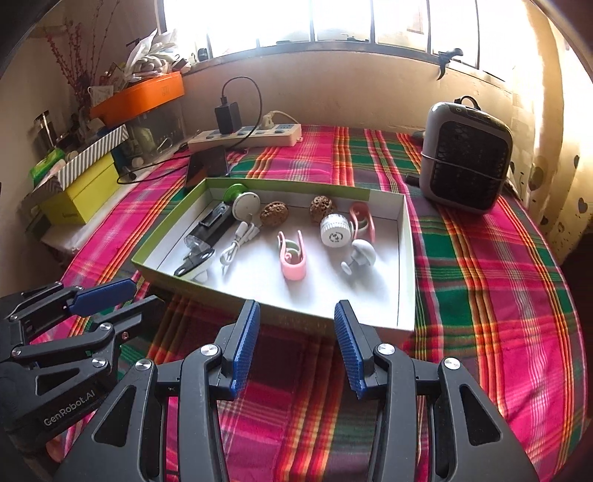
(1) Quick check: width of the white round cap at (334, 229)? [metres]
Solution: Roughly 0.03 metres.
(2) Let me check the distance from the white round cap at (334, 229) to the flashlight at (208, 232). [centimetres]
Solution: Roughly 12 centimetres in a straight line.
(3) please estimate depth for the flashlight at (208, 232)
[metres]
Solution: Roughly 0.22 metres from the viewpoint.
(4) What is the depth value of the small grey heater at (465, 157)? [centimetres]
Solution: 19 centimetres.
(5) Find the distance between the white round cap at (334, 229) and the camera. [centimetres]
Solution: That's 20 centimetres.
